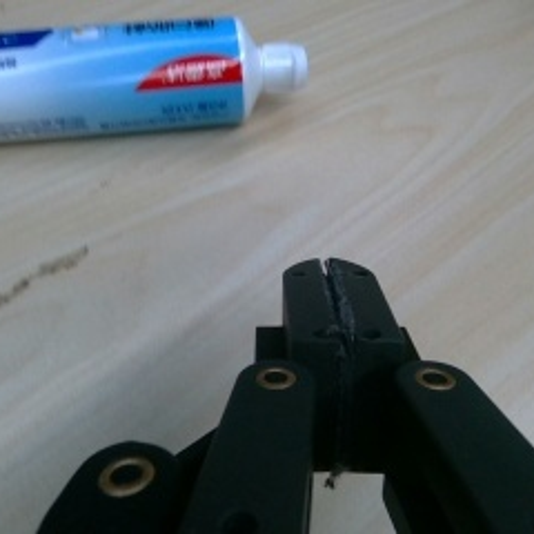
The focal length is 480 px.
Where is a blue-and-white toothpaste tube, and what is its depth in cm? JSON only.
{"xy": [134, 76], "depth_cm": 16.9}
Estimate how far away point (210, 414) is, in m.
0.145
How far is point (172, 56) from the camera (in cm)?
16.9
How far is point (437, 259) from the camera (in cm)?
18.0
